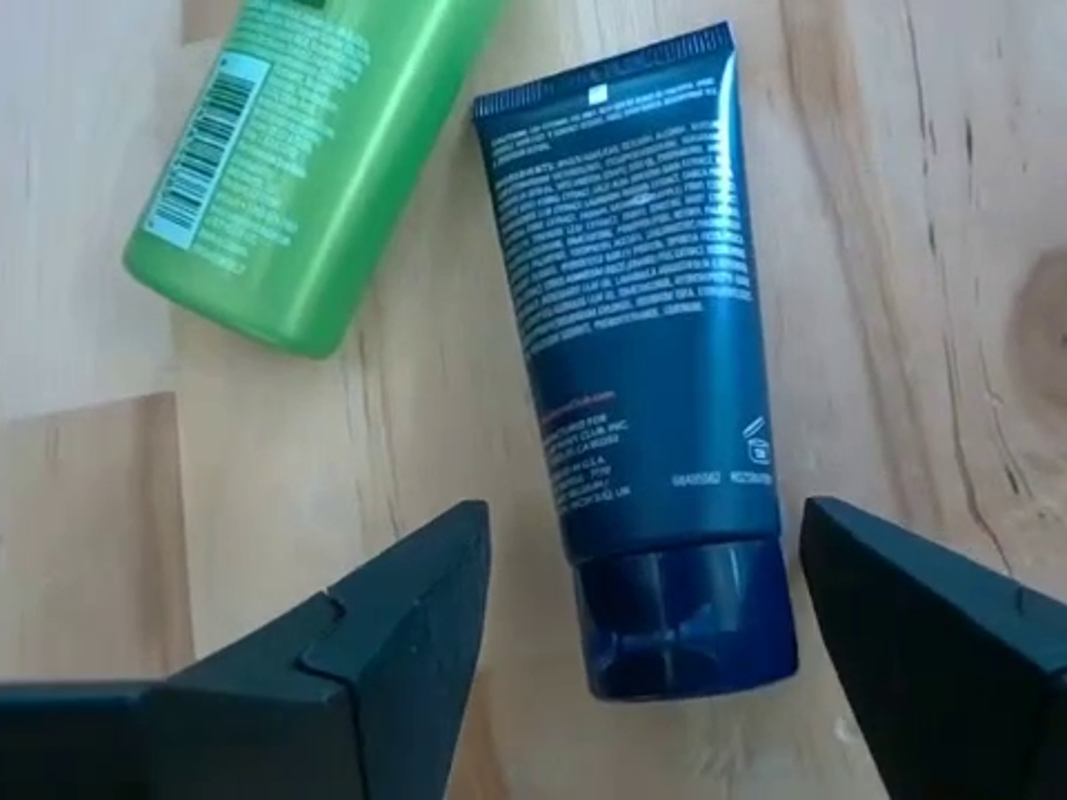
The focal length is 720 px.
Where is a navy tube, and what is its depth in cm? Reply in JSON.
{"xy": [630, 365], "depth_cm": 9.8}
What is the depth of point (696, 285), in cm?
10.0
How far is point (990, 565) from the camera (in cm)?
10.7
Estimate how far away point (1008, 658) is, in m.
0.062
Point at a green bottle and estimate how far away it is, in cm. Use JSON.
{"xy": [298, 154], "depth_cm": 10.9}
